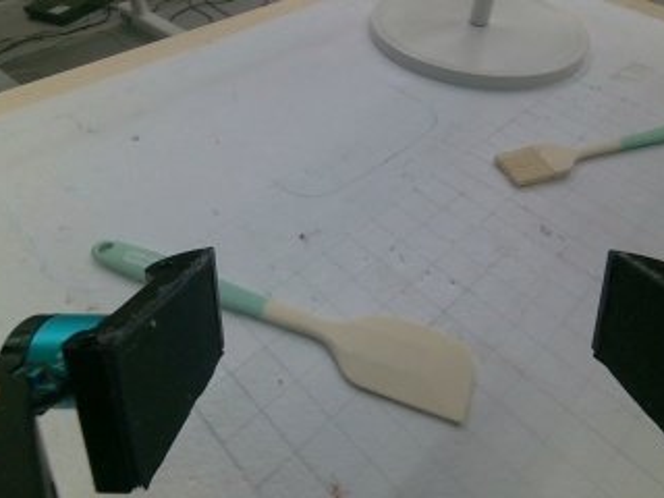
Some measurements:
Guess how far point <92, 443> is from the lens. about 6.5 centimetres
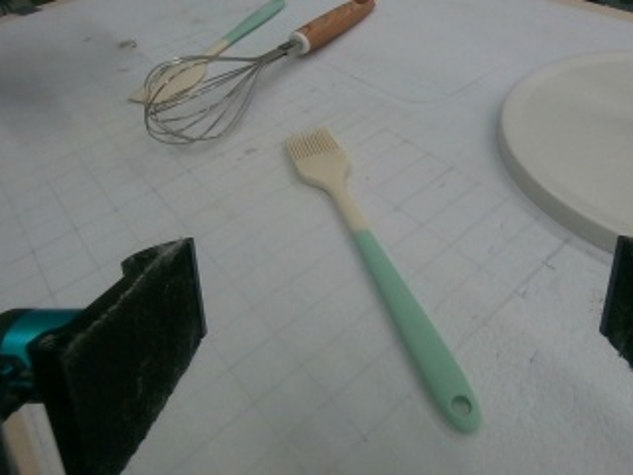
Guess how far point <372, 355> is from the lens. about 18.2 centimetres
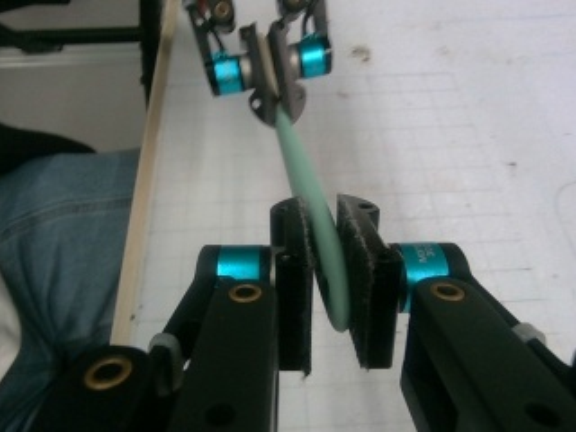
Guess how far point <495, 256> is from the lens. about 24.5 centimetres
